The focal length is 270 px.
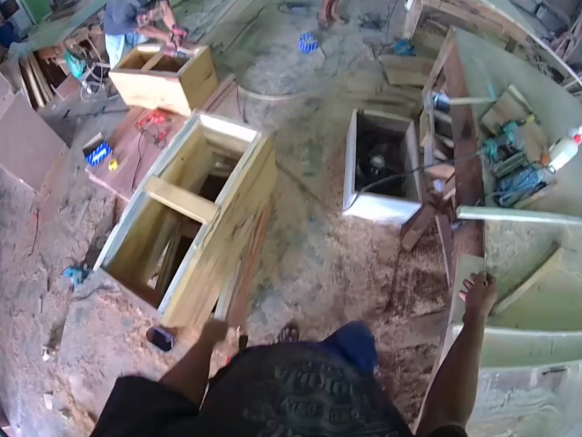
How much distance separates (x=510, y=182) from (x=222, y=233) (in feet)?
3.211

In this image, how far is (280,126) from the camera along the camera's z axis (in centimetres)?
177.8

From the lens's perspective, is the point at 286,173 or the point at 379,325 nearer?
the point at 379,325

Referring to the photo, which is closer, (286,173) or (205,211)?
(205,211)

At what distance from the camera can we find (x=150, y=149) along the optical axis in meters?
1.581

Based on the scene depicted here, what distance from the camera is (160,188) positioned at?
0.839 m

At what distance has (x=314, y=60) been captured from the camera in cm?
199.5

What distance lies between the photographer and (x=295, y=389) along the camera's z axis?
12.59 inches

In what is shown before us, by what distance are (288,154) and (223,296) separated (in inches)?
38.85

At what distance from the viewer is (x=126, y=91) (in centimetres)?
155.8

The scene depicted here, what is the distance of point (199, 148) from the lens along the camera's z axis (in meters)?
1.078

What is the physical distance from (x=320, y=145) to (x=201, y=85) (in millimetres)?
864

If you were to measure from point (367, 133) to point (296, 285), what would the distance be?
3.173ft

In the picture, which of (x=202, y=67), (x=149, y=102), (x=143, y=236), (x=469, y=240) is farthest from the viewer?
(x=149, y=102)

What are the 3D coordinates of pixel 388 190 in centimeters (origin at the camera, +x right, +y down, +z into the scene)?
(65.6, -18.5, 174.7)

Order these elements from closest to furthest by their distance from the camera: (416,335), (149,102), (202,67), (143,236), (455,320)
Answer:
(455,320) < (143,236) < (416,335) < (202,67) < (149,102)

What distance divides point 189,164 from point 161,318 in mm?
624

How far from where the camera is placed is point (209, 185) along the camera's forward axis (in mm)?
1430

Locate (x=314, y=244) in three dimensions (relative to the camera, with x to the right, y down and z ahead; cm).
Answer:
(12.8, 13.9, 146.9)

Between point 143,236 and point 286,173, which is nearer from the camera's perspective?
point 143,236

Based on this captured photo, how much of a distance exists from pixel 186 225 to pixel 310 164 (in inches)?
34.26

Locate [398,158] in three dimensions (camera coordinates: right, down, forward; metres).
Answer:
(0.760, -0.416, 1.785)

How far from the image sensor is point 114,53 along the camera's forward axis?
4.565 ft
